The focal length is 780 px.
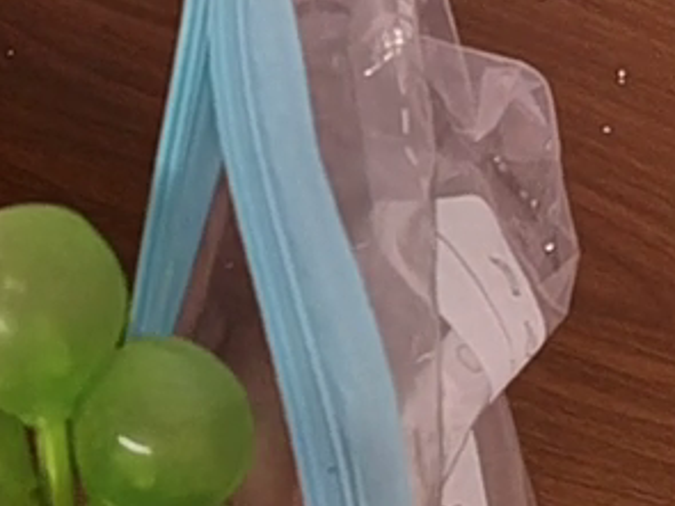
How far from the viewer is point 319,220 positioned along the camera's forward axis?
7.8cm

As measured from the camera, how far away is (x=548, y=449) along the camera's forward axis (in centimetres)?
28.8

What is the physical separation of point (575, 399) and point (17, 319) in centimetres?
26.0

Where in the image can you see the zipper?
[257, 156]

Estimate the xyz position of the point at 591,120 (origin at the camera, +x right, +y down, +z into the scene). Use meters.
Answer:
(0.119, -0.062, 0.349)

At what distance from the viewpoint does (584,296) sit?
31.4 centimetres

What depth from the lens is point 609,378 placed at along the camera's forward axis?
0.30m

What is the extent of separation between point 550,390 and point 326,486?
24.1cm

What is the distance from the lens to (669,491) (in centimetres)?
28.5

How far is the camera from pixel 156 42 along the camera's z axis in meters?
0.34

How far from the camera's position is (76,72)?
1.078ft

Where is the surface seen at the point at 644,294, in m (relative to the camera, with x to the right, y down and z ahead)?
(0.132, 0.018, 0.318)

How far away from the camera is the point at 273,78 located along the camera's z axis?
8.1 cm
